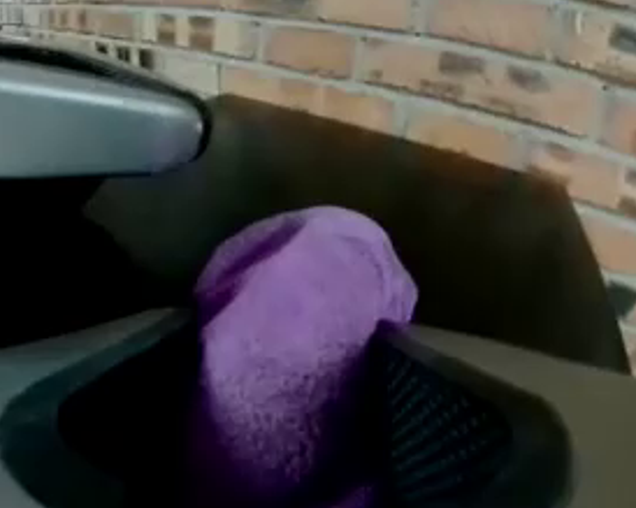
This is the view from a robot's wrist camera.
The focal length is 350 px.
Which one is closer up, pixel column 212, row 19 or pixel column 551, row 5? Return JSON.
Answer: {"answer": "pixel column 551, row 5"}
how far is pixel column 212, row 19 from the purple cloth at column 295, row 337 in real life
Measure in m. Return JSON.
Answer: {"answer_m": 0.434}
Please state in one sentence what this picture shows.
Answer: The picture shows a soft purple item that looks like cloth between the jaws of a gripper, with a dark flat surface and a brick wall beyond it.
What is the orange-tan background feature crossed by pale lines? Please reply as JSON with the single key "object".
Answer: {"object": "brick wall"}
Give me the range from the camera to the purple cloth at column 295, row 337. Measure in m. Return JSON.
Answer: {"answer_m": 0.093}
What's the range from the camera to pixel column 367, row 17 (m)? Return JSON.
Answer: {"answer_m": 0.294}
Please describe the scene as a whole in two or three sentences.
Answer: A purple, fabric-like item with a soft texture sits between two gripper jaws in the foreground, and the jaw on the right has a ridged, dark inner face. Behind it is a dark flat surface with angled edges, and a smooth grey object with a rounded end extends in from the upper left. A wall of orange-tan bricks with pale mortar fills the background.
